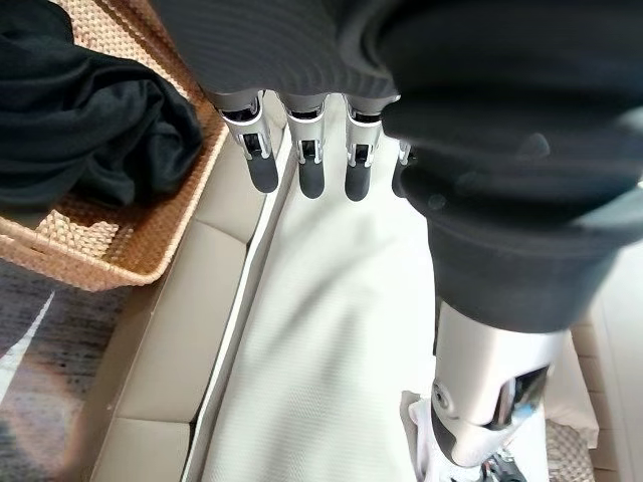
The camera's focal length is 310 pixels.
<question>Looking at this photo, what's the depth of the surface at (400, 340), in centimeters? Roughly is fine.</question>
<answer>About 35 centimeters.</answer>
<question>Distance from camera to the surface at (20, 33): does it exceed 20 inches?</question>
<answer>No.</answer>
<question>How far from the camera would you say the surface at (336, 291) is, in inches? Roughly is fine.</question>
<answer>About 14 inches.</answer>
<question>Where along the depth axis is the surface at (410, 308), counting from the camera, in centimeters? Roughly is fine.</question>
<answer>About 37 centimeters.</answer>
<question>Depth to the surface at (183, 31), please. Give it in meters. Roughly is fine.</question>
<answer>About 0.07 meters.</answer>
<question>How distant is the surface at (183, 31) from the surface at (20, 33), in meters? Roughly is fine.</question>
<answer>About 0.33 meters.</answer>
